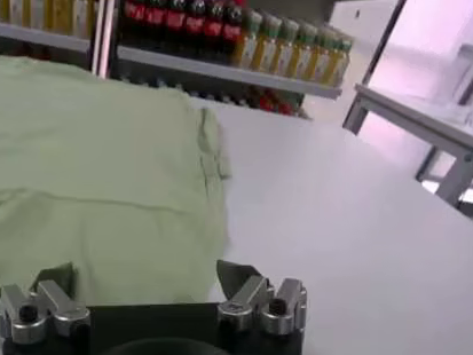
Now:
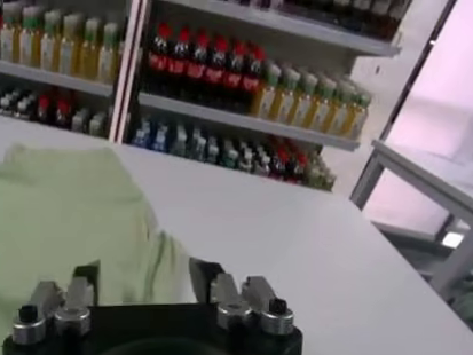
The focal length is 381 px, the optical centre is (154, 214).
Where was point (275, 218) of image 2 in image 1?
[282, 145]
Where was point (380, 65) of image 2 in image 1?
[360, 9]
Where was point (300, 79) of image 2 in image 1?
[281, 26]
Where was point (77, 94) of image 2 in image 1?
[51, 50]
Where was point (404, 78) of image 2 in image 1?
[385, 20]
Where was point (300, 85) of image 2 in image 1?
[282, 32]
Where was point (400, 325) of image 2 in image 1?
[422, 231]
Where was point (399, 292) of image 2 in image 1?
[414, 204]
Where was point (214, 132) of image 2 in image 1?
[196, 86]
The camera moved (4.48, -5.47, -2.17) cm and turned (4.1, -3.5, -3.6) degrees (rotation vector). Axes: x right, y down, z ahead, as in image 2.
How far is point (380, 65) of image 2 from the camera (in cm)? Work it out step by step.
Match in image 1: (360, 9)
Lens distortion: small
Corrected for the turn = (360, 9) rotated by (-4.1, 3.5, 3.6) degrees = (395, 50)
Shift in x = 395 - 380 = 15 px
Pixels from centre = 395 - 154 = 241 px
Depth = (focal length * move right - pixels from centre * move ahead) / shift = (381 * 4.48 - 241 * (-2.17)) / 15 = (1706.88 - (-522.97)) / 15 = 2229.85 / 15 = 148.7 cm
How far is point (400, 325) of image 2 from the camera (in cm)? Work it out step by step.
Match in image 1: (422, 231)
Lens distortion: small
Corrected for the turn = (422, 231) rotated by (-4.1, 3.5, 3.6) degrees = (458, 278)
Shift in x = 458 - 400 = 58 px
Pixels from centre = 458 - 154 = 304 px
Depth = (focal length * move right - pixels from centre * move ahead) / shift = (381 * 4.48 - 304 * (-2.17)) / 58 = (1706.88 - (-659.68)) / 58 = 2366.56 / 58 = 40.8 cm
